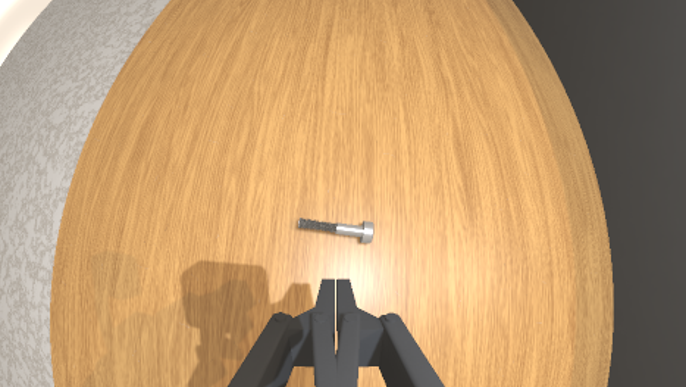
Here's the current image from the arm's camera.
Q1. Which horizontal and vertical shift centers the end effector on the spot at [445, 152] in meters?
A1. Right by 0.120 m / up by 0.055 m

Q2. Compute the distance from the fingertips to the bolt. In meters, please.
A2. Approximately 0.101 m

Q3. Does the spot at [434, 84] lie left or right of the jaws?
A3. Right

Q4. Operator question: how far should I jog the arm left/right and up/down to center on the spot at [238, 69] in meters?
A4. Left by 0.120 m / up by 0.155 m

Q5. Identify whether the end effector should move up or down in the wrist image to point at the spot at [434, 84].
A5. Up

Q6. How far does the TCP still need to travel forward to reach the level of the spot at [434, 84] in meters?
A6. Approximately 0.225 m

